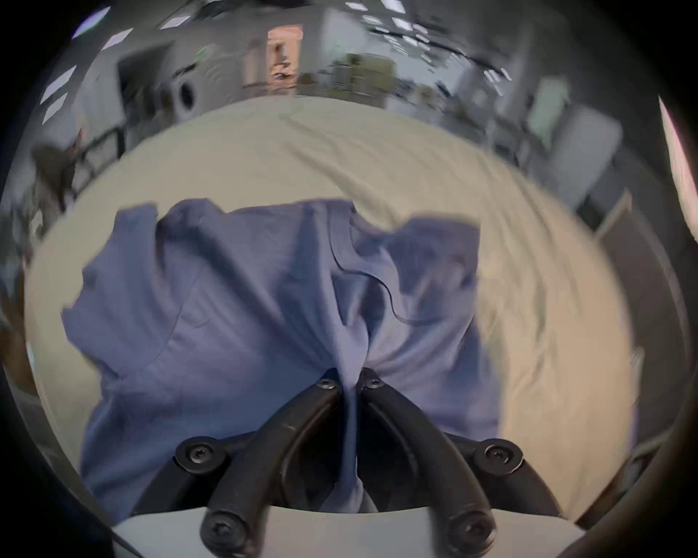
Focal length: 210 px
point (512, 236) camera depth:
26.9 cm
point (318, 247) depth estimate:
15.6 cm
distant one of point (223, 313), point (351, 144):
point (351, 144)
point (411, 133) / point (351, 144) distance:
27.1 cm
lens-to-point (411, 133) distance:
46.9 cm
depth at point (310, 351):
12.5 cm
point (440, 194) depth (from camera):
27.9 cm
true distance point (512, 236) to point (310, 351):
34.8 cm
